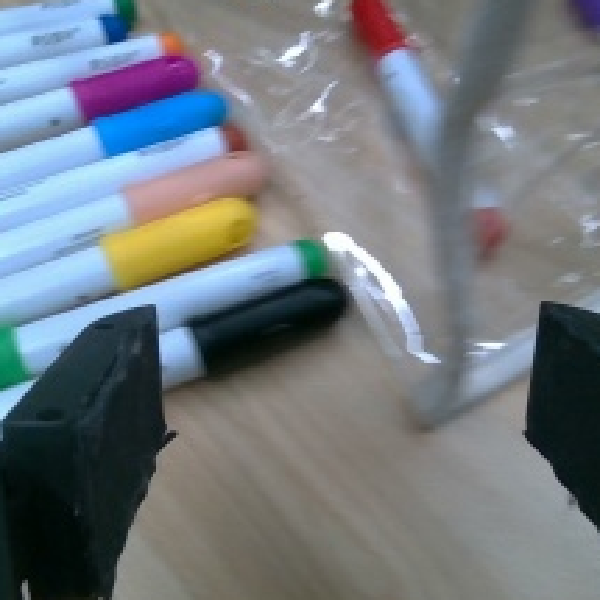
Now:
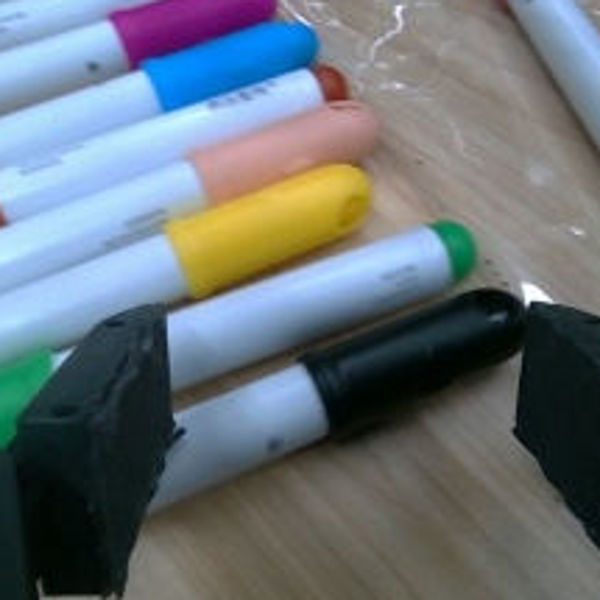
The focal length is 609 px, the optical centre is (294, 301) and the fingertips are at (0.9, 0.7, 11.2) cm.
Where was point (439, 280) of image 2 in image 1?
[294, 280]
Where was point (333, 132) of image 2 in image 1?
[229, 175]
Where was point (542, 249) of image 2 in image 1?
[384, 259]
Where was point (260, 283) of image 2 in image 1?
[168, 280]
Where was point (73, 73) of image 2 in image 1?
[40, 127]
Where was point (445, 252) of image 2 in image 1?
[300, 261]
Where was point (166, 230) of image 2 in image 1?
[101, 242]
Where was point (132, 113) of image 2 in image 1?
[82, 157]
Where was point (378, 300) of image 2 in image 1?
[249, 292]
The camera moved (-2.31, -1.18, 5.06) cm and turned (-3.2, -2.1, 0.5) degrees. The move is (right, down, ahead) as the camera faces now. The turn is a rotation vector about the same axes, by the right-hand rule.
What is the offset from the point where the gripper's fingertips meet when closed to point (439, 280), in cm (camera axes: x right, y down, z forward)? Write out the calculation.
In image 1: (294, 280)
Lens distortion: small
With the camera's turn undone = (294, 280) rotated by (3.2, 2.1, -0.5) degrees = (316, 246)
Shift in x = 316 − 439 = -123 px
Pixels from centre = 316 − 294 = 22 px
Depth = (focal length × move right − pixels from centre × move ahead) ÷ shift = (609 × (-2.31) − 22 × 5.06) ÷ (-123) = (-1406.79 − 111.32) ÷ (-123) = -1518.11 ÷ (-123) = 12.3 cm
Right of the camera = (x − centre x) × depth ÷ focal length = (439 − 294) × 12.3 ÷ 609 = 2.9 cm
Down from the camera = (y − centre y) × depth ÷ focal length = (280 − 301) × 12.3 ÷ 609 = -0.4 cm
Offset = (right, down, depth) − fingertips = (2.9, -0.4, 12.3) − (0.9, 0.7, 11.2) = (2.0, -1.1, 1.1) cm
Is that point where the fingertips would close? maybe
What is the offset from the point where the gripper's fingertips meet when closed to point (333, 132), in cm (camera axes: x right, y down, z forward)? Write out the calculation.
In image 1: (229, 175)
Lens distortion: small
With the camera's turn undone = (229, 175) rotated by (3.2, 2.1, -0.5) degrees = (250, 140)
Shift in x = 250 − 333 = -83 px
Pixels from centre = 250 − 294 = -44 px
Depth = (focal length × move right − pixels from centre × move ahead) ÷ shift = (609 × (-2.31) − (-44) × 5.06) ÷ (-83) = (-1406.79 − (-222.64)) ÷ (-83) = -1184.15 ÷ (-83) = 14.3 cm
Right of the camera = (x − centre x) × depth ÷ focal length = (333 − 294) × 14.3 ÷ 609 = 0.9 cm
Down from the camera = (y − centre y) × depth ÷ focal length = (132 − 301) × 14.3 ÷ 609 = -4.0 cm
Offset = (right, down, depth) − fingertips = (0.9, -4.0, 14.3) − (0.9, 0.7, 11.2) = (0.0, -4.7, 3.1) cm
Is that point where the fingertips would close? no
